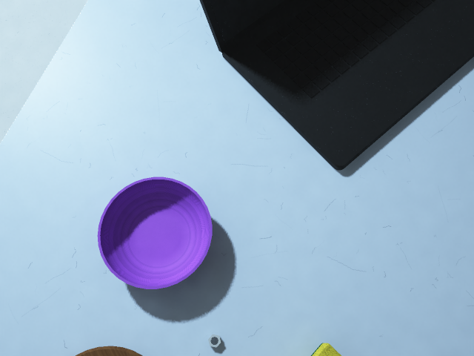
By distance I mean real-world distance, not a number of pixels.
The distance separating the spot at x=384, y=54 and the spot at x=267, y=72 is roughly 166 mm.
In the real scene, the bowl at x=155, y=233 and the spot at x=109, y=257 are separated by 61 mm, point to point.
The spot at x=109, y=257 sits 515 mm from the camera.
The spot at x=464, y=1 has a depth from the camera of 659 mm.
From where the picture was taken, the bowl at x=155, y=233 is about 547 mm away.
The straight-line distance between the spot at x=365, y=150 and the spot at x=43, y=217 is 418 mm.
